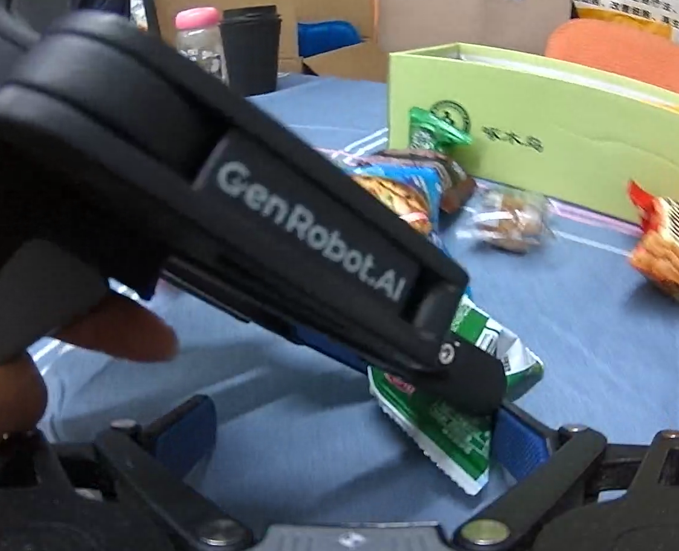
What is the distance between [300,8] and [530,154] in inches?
35.09

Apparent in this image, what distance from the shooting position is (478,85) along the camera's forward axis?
29.7 cm

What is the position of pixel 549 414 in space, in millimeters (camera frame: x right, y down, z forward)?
(80, 52, 152)

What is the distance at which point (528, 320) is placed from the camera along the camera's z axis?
19.7 cm

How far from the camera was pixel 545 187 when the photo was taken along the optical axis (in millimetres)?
308

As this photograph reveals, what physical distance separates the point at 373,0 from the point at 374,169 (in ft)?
2.808

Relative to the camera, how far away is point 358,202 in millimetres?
78

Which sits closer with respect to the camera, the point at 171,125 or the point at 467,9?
the point at 171,125

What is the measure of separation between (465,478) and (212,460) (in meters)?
0.085

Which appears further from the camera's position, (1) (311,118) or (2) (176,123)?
(1) (311,118)

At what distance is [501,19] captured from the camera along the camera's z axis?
2.588 ft

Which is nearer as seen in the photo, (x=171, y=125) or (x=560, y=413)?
(x=171, y=125)

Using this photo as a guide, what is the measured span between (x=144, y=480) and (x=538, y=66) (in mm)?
472

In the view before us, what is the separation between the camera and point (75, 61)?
5.5cm

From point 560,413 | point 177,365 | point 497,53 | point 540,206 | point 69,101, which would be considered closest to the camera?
point 69,101

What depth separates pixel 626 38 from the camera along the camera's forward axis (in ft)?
1.993

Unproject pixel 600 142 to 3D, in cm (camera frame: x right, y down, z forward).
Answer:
(18.0, -9.6, 26.7)

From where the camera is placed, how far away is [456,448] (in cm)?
12.6

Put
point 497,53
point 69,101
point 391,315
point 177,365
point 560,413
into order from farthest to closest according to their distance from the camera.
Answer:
point 497,53
point 177,365
point 560,413
point 391,315
point 69,101

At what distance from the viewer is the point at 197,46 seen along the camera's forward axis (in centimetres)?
58.4

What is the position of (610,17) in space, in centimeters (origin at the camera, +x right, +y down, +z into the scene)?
(64.2, -63.7, 80.9)

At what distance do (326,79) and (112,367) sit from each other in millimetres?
574

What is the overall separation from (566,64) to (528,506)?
17.65 inches
